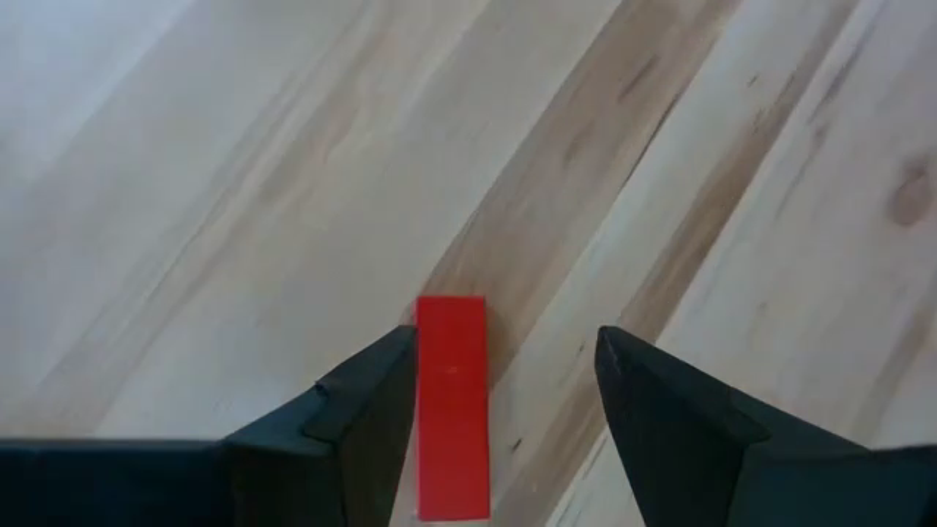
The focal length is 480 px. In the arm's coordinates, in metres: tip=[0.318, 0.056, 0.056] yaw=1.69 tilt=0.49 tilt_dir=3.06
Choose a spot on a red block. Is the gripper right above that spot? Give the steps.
Red block: at (450, 403)
Going straight down, the gripper lands at: (484, 344)
Gap right in the image ≈ -0.011 m
Gap up in the image ≈ -0.020 m
Image right, in the arm's axes = (cos(yaw), sin(yaw)) = (cos(1.69), sin(1.69)) = (-0.119, 0.993)
Image up, in the arm's axes = (-sin(yaw), cos(yaw)) = (-0.993, -0.119)
Move = gap right × image right + gap up × image up = -0.011 × (-0.119, 0.993) + (-0.020) × (-0.993, -0.119) = (0.021, -0.009) m
New position = tip + move = (0.318, 0.056) + (0.021, -0.009) = (0.339, 0.047) m
Distance to move = √(0.021² + (-0.009)²) = 0.023 m
Lined up (within 0.02 m)? 0.023 ≥ 0.02, so no
